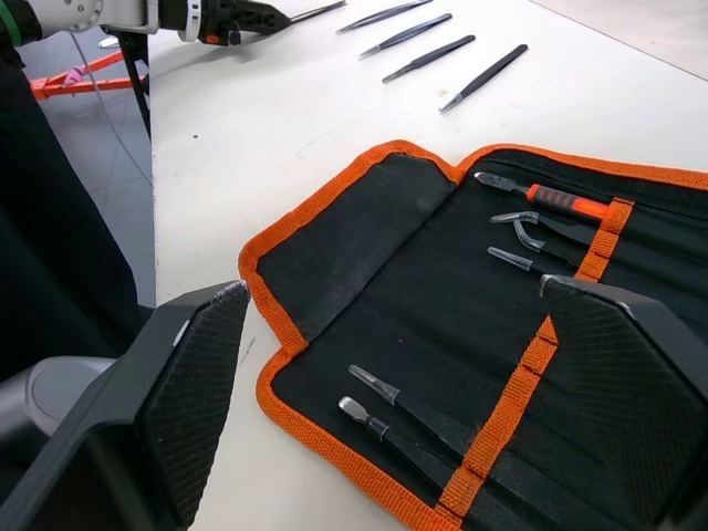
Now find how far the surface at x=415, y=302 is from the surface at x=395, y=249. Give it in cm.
3.6 cm
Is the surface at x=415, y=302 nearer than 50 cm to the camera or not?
yes
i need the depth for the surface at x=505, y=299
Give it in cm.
19.6 cm
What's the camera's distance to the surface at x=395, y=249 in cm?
22.7 cm
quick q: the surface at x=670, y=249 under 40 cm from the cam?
yes
